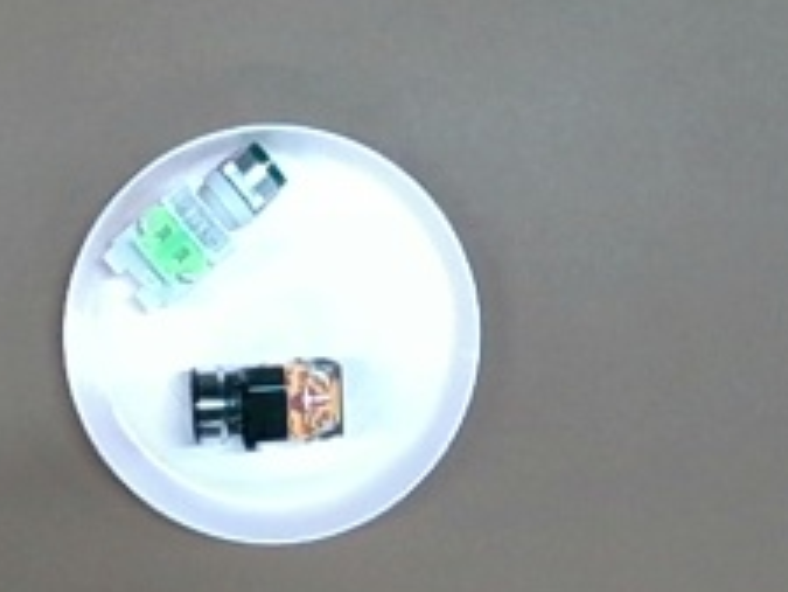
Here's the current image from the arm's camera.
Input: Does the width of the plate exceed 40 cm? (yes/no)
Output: no
